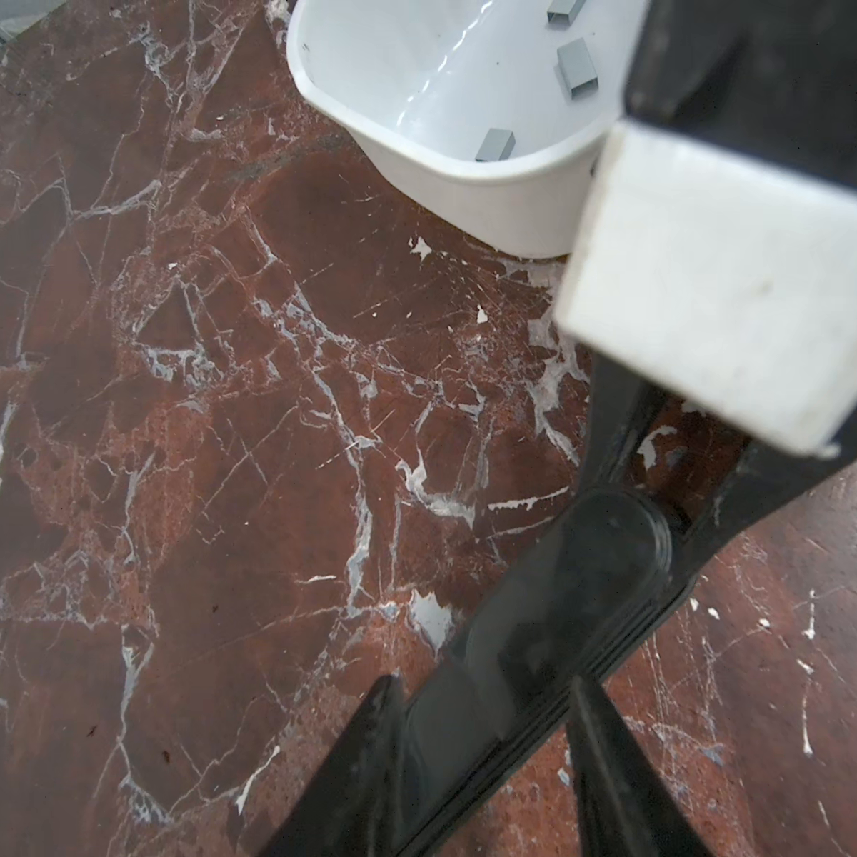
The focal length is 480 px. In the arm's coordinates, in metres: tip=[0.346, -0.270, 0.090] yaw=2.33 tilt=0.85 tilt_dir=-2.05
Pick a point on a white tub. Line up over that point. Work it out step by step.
White tub: pixel (424, 73)
Where the gripper would land: (519, 683)
Gap right in the picture ≈ -0.054 m
Gap up in the picture ≈ 0.260 m
Picture right, in the arm's axes = (cos(yaw), sin(yaw)) = (cos(2.33), sin(2.33)) = (-0.688, 0.725)
Picture up, in the arm's axes = (-sin(yaw), cos(yaw)) = (-0.725, -0.688)
Move = gap right * picture right + gap up * picture up = -0.054 * (-0.688, 0.725) + 0.260 * (-0.725, -0.688) = (-0.151, -0.218) m
Goal = tip + move = (0.346, -0.270) + (-0.151, -0.218) = (0.195, -0.488) m
Length of the move = sqrt((-0.151)^2 + (-0.218)^2) = 0.265 m
Lined up before moving (within 0.02 m)? 0.265 >= 0.02, so no
